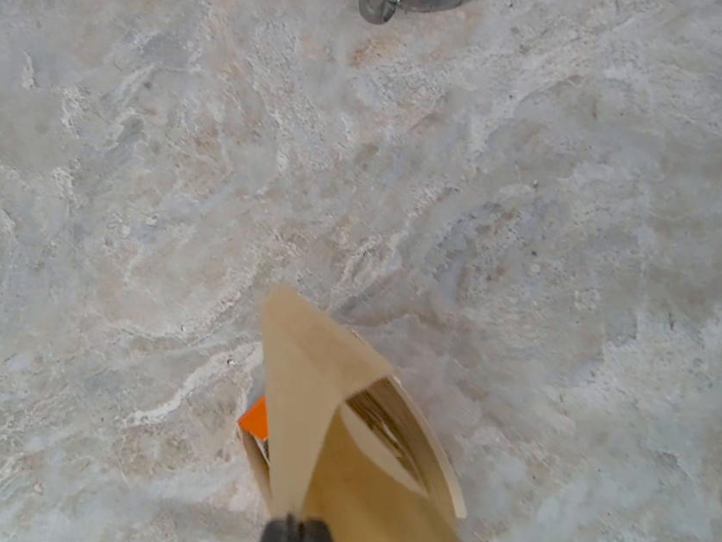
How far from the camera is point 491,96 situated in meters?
0.36

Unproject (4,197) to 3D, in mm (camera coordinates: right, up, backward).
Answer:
(-220, 43, -334)

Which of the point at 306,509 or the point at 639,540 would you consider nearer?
the point at 306,509

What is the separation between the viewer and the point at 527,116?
36.1cm

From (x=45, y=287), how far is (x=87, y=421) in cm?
7.8

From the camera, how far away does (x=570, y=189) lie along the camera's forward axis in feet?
1.17

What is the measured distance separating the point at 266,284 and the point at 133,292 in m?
0.08

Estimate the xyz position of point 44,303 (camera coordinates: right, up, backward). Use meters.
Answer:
(-0.187, -0.017, -0.325)

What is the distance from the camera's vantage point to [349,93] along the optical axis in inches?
14.06

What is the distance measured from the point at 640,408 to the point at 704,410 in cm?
3.2

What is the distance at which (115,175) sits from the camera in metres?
0.34

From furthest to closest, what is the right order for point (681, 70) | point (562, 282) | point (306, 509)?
point (681, 70) > point (562, 282) > point (306, 509)

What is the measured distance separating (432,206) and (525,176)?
0.190 ft

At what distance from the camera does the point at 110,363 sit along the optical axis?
323 millimetres

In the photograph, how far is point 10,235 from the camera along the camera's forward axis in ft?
1.08

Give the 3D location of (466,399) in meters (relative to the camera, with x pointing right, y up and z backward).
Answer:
(0.054, -0.064, -0.333)

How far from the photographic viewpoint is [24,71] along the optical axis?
34.7cm

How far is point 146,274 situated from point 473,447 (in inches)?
8.02

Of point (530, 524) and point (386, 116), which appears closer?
point (530, 524)

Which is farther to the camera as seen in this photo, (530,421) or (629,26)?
(629,26)

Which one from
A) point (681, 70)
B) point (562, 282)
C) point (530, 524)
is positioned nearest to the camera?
point (530, 524)

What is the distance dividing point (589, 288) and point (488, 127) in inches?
4.11

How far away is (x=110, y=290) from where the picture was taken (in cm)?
32.9
